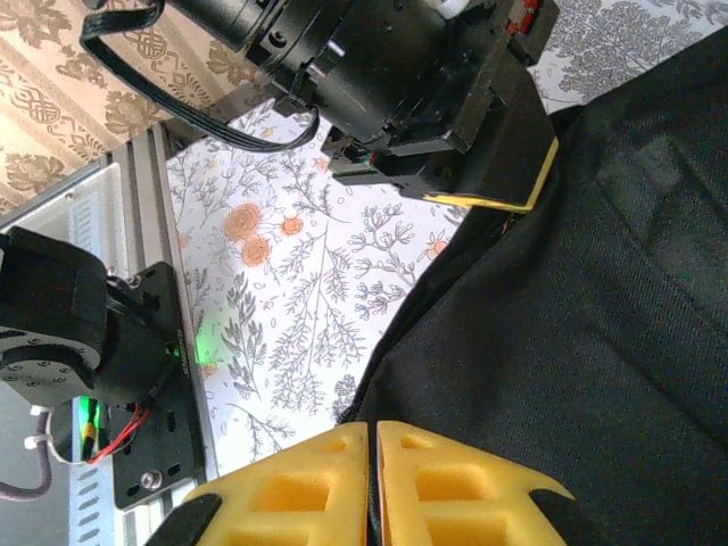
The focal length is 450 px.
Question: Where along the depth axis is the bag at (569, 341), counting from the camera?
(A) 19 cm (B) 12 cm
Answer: (A) 19 cm

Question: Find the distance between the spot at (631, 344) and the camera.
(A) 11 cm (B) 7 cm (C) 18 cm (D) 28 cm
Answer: (C) 18 cm

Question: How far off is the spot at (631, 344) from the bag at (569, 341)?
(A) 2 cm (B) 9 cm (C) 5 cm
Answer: (A) 2 cm

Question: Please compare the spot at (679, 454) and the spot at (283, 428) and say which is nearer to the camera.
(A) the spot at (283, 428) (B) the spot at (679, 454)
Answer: (B) the spot at (679, 454)

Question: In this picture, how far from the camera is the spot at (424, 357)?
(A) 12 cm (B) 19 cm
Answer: (B) 19 cm

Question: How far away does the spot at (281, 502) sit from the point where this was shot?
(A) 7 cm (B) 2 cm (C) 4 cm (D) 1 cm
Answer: (A) 7 cm

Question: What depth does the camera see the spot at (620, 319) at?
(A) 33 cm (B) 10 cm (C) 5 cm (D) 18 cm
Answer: (D) 18 cm

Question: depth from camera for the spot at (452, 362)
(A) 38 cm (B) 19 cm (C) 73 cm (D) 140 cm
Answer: (B) 19 cm

